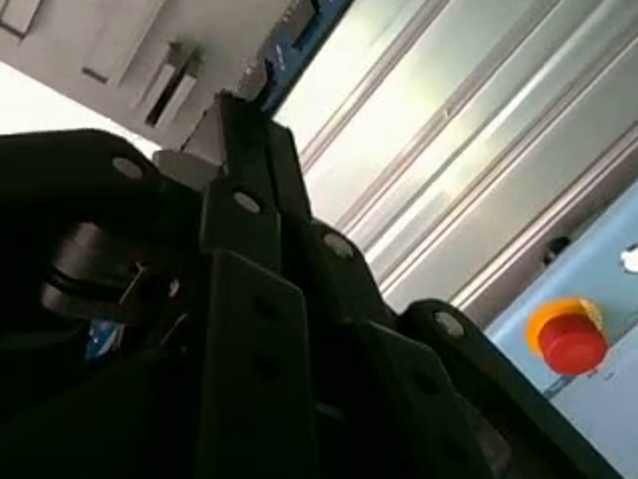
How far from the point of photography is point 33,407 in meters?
0.07

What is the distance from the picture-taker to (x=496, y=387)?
0.394 feet

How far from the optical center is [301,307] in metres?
0.10

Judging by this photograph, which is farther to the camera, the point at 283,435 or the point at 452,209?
the point at 452,209

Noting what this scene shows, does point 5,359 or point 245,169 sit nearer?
point 5,359

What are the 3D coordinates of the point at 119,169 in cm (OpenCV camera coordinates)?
(-2.9, -1.0, 11.3)

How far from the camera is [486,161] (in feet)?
1.33

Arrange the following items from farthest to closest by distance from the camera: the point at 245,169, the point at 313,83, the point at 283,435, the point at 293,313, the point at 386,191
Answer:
the point at 386,191, the point at 313,83, the point at 245,169, the point at 293,313, the point at 283,435

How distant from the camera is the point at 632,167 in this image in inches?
16.27

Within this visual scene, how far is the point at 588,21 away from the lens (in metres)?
0.37

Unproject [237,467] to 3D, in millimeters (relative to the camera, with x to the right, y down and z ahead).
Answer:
(-8, 21, 73)

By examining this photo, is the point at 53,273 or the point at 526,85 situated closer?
the point at 53,273

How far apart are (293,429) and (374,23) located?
1.003 feet

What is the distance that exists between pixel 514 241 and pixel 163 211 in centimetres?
33.9

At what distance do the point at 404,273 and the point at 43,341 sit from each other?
13.66 inches

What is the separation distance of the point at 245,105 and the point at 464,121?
24.2 centimetres

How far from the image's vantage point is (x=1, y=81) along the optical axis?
1.197ft

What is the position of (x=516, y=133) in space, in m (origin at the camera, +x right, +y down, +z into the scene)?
(0.093, -0.051, 0.398)

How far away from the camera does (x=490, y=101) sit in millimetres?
388

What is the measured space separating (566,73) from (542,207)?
7.2cm

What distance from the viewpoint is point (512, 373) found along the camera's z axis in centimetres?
12.6

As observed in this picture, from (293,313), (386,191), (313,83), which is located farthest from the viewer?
(386,191)

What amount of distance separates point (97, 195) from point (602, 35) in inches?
12.70
